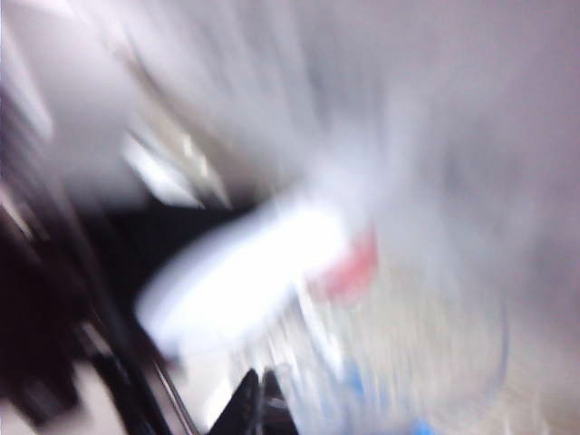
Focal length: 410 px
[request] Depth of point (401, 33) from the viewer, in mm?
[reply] Estimated at 159 mm.
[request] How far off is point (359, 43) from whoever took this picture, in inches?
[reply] It's about 6.4 in away.
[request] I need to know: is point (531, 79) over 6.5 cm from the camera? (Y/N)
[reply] Y
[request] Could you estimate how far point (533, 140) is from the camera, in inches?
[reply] 5.8 in, roughly.
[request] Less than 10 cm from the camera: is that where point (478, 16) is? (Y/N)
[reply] N
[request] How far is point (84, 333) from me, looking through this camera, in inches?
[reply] Point (84, 333) sits about 5.2 in away.
